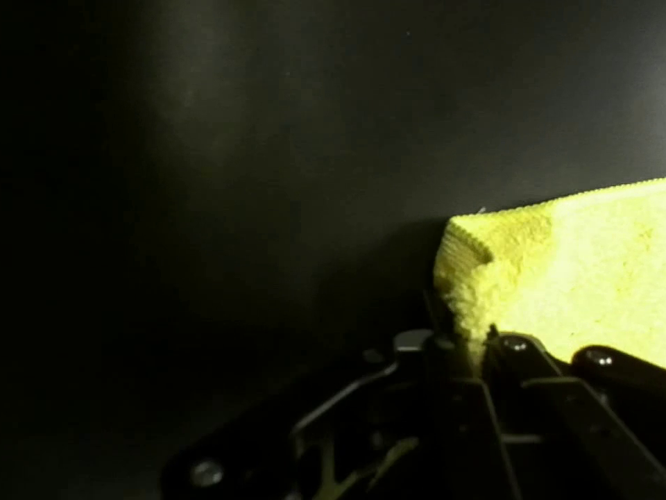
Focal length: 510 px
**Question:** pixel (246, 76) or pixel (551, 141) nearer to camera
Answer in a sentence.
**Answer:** That would be pixel (246, 76).

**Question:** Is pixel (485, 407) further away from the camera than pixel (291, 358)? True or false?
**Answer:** False

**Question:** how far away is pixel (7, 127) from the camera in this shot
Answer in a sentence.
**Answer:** Pixel (7, 127) sits about 5.9 inches away.

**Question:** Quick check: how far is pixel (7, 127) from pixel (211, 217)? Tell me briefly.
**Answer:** Around 2.4 inches, point to point.

